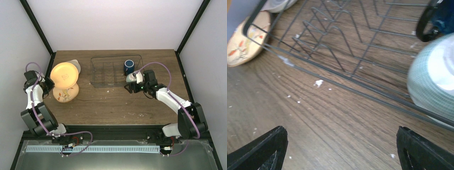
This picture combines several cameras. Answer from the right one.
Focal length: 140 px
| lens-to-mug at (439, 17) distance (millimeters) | 174 |
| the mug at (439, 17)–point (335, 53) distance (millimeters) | 177 |
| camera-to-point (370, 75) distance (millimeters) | 237 |
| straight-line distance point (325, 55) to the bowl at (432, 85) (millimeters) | 211 |
